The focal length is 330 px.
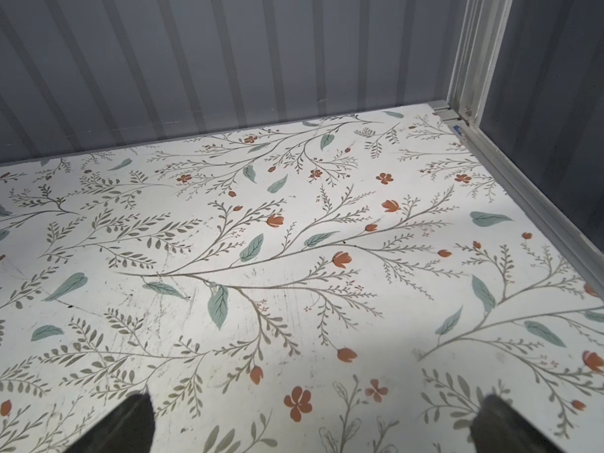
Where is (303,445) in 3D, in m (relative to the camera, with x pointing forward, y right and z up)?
(0.177, 0.001, -0.110)

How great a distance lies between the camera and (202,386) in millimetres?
205

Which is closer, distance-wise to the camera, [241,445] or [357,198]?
[241,445]

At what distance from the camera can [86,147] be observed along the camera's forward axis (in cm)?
44.4

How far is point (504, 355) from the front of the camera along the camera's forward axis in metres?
0.20

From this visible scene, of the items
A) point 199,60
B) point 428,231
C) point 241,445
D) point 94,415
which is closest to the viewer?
point 241,445

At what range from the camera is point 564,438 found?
165mm

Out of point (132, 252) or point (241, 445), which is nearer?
point (241, 445)

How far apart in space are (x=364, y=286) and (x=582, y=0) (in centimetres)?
31.0

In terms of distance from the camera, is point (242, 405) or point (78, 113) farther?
point (78, 113)

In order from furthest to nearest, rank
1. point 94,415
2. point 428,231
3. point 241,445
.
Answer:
point 428,231 > point 94,415 > point 241,445

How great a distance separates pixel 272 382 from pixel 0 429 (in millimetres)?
160

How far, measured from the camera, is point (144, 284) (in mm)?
266

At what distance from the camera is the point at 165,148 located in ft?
1.35

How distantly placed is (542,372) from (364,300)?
112 mm

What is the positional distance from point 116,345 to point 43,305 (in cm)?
7.9

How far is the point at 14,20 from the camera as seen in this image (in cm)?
36.9

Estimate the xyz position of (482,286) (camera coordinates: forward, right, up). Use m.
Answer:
(0.233, 0.131, -0.040)

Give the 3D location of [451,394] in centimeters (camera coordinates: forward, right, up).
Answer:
(18.6, 8.6, -9.0)

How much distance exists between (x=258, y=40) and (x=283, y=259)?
0.893 feet

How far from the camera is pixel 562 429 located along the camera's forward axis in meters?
0.17

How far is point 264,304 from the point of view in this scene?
24.2cm

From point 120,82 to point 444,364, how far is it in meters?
0.45
